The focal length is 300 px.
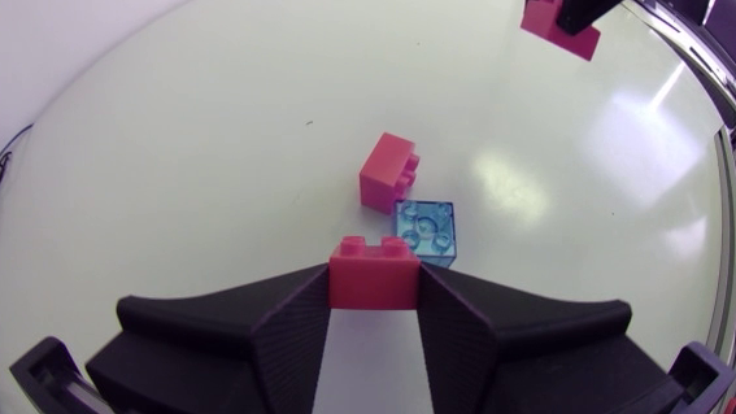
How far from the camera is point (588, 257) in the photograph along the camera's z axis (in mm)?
152

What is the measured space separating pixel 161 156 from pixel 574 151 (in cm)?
33.7

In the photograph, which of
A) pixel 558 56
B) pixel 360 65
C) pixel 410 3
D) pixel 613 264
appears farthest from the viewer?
pixel 410 3

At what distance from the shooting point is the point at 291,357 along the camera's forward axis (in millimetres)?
61

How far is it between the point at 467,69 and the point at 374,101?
0.330 feet

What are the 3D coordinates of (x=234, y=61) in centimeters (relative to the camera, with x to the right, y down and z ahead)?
(-13.8, -14.7, 25.4)

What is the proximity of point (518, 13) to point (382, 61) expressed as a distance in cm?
26.3

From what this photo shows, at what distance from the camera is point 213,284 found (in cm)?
15.0

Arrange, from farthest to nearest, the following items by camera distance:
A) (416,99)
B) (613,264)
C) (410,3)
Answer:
1. (410,3)
2. (416,99)
3. (613,264)

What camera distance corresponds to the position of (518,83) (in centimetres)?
23.1

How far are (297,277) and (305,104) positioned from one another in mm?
168

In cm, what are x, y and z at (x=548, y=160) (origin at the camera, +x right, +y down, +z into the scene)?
(13.5, -3.3, 18.9)

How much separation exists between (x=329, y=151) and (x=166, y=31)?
396 millimetres

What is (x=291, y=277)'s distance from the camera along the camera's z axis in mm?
83

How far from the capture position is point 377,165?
14.8cm

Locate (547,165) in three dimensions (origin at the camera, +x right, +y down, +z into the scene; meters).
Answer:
(0.132, -0.029, 0.187)

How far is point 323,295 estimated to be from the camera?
3.68 inches

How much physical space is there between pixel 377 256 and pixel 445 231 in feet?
0.180

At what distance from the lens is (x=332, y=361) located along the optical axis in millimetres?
133

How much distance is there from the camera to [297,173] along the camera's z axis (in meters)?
0.185

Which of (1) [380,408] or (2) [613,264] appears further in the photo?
(2) [613,264]

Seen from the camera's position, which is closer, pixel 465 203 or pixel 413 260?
pixel 413 260

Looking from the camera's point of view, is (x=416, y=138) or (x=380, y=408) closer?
(x=380, y=408)
